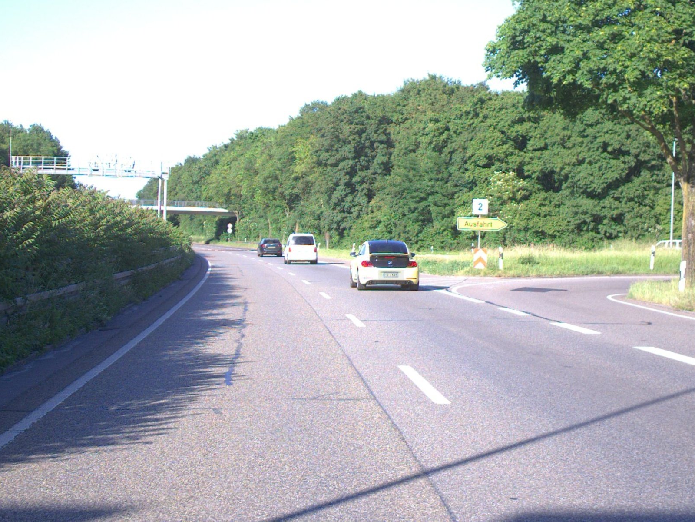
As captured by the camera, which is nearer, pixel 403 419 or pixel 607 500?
pixel 607 500

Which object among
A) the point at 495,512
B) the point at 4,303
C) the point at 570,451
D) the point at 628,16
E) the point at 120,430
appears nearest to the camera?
the point at 495,512

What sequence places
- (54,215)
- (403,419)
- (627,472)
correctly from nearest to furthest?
(627,472) < (403,419) < (54,215)

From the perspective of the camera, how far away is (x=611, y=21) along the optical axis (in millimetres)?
42170

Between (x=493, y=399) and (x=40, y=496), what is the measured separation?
6.65 m

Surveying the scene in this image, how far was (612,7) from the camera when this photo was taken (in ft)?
139

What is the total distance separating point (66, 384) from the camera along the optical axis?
1568 cm

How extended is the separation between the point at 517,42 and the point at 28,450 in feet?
117

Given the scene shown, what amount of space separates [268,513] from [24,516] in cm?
138

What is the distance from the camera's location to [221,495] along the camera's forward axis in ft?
29.5

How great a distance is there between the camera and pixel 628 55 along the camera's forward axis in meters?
41.2

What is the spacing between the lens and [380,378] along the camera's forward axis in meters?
16.7

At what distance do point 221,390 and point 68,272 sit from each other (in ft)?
23.2

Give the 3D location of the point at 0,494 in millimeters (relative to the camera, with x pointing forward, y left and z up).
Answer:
(8969, 2097, -1403)

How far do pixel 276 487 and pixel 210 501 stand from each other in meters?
0.73

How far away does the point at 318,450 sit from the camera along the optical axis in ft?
35.9

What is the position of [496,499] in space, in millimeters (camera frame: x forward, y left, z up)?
(9041, -902, -1431)

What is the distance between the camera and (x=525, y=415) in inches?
518

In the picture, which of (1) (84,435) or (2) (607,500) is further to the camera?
(1) (84,435)

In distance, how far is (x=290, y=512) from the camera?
8.53 metres

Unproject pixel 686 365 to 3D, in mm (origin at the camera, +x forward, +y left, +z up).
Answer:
(18918, -4296, -1306)

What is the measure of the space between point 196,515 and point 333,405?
220 inches

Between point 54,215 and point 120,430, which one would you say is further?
point 54,215
